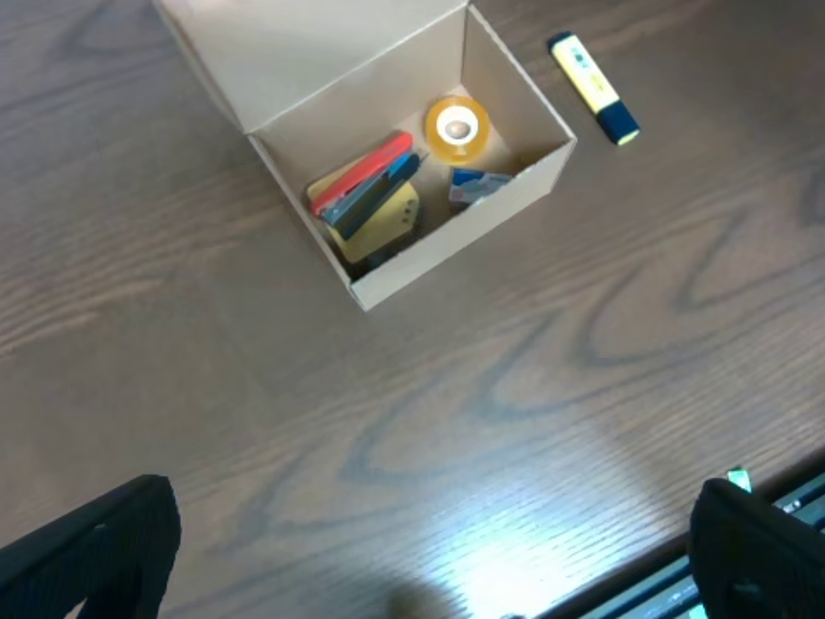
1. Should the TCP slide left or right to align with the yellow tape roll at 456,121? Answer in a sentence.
To line up with the yellow tape roll at 456,121, the gripper must shift right.
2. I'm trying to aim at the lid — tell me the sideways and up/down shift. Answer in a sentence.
Getting the TCP in line with the lid takes 11.2 cm to the left and 6.4 cm up.
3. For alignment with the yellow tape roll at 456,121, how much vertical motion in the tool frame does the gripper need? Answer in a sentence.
In the wrist view, the vertical jog that puts the tool tip in line with the yellow tape roll at 456,121 is 0.5 cm up.
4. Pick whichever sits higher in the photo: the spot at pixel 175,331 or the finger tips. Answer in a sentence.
In the photo, the spot at pixel 175,331 appears higher than the finger tips.
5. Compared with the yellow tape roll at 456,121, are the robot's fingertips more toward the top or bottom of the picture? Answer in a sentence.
The robot's fingertips are closer to the bottom edge than the yellow tape roll at 456,121.
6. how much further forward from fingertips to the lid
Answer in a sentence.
Moving straight along its axis, the tool tip reaches the level of the lid after 38.1 cm.
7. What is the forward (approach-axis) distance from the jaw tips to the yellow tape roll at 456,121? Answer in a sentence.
In the pointing direction, the distance still to close between the jaws and the yellow tape roll at 456,121 is 44.1 cm.
